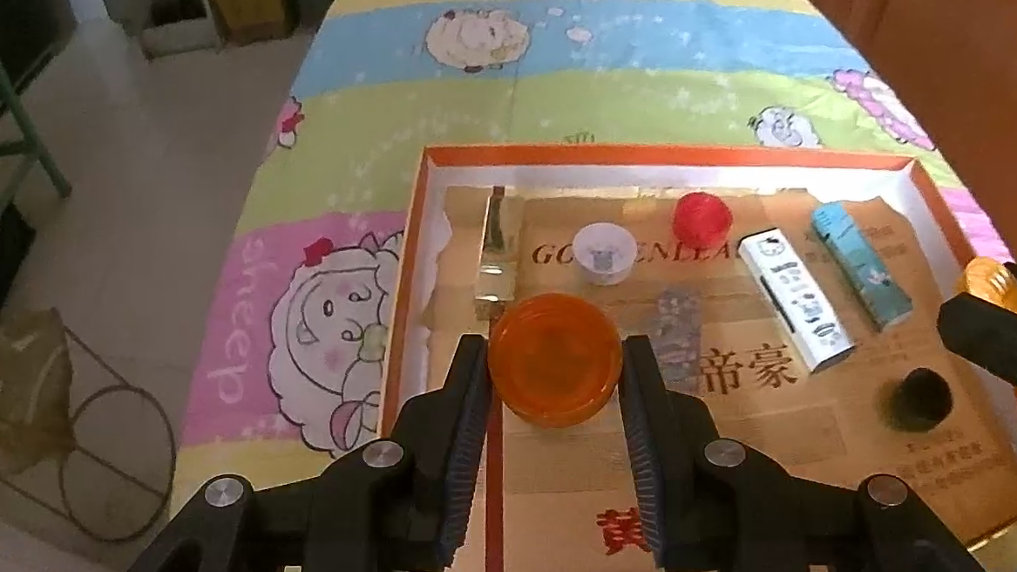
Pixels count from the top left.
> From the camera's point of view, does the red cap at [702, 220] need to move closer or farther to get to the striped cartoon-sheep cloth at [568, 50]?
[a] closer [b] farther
b
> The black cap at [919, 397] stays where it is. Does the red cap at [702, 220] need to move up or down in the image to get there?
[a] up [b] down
b
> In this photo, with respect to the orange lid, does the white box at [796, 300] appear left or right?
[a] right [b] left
a
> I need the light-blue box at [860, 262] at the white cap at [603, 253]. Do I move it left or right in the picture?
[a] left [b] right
a
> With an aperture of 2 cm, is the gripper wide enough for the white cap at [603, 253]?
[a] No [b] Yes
a
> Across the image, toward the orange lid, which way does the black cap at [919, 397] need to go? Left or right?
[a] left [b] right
a
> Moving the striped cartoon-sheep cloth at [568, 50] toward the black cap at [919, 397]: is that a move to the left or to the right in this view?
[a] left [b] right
b
